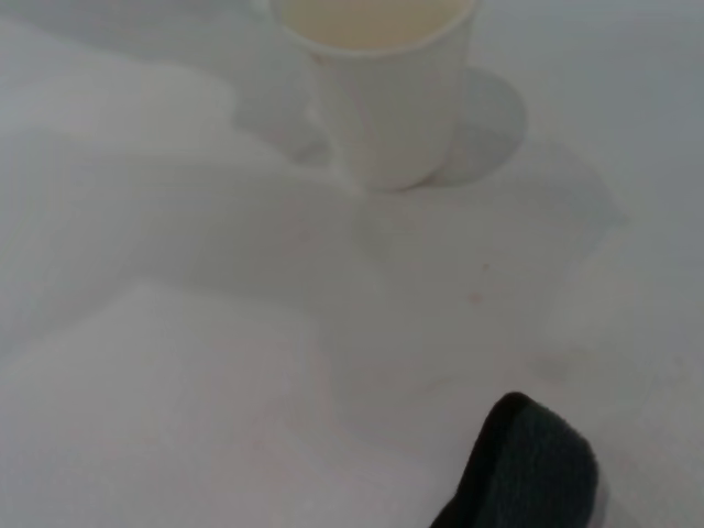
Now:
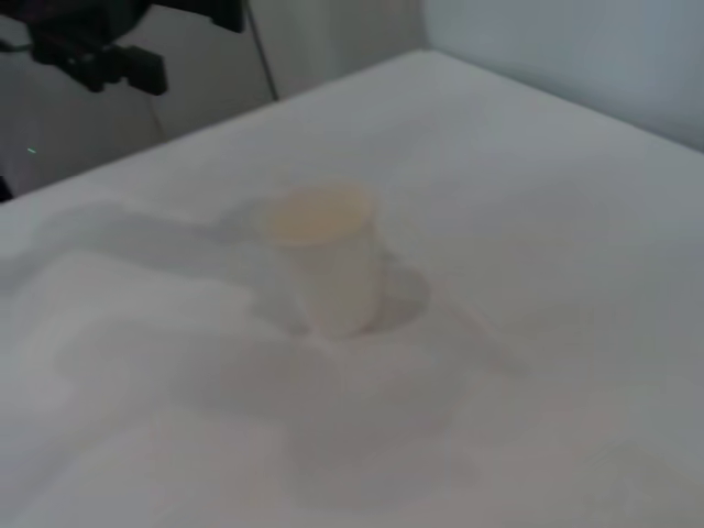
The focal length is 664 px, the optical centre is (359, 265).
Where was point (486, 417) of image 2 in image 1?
[634, 353]
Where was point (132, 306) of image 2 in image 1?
[62, 119]
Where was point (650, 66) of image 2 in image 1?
out of view
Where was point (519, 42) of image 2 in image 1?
out of view
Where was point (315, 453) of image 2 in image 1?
[373, 399]
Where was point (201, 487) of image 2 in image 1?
[206, 446]
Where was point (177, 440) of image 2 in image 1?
[160, 361]
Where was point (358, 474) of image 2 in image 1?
[443, 440]
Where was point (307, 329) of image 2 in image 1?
[337, 179]
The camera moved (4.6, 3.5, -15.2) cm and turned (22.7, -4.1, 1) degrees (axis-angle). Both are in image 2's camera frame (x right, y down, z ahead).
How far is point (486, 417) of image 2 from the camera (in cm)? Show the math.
Match in image 1: (634, 353)
Lens distortion: small
Corrected for the turn = (634, 353) rotated by (-22.7, 4.1, -1) degrees = (743, 655)
Shift in x = 743 − 486 = 257 px
Pixels from centre = 743 − 359 = 384 px
Depth = (focal length × move right − pixels from centre × move ahead) / shift = (664 × 4.6 − 384 × (-15.2)) / 257 = (3054.4 − (-5836.8)) / 257 = 8891.2 / 257 = 34.6 cm
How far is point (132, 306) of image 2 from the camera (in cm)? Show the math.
Match in image 1: (62, 119)
Lens distortion: small
Corrected for the turn = (62, 119) rotated by (-22.7, 4.1, -1) degrees = (119, 391)
Shift in y = 391 − 306 = 85 px
Pixels from centre = 391 − 265 = 126 px
Depth = (focal length × move down − pixels from centre × move ahead) / shift = (664 × 3.5 − 126 × (-15.2)) / 85 = (2324 − (-1915.2)) / 85 = 4239.2 / 85 = 49.9 cm
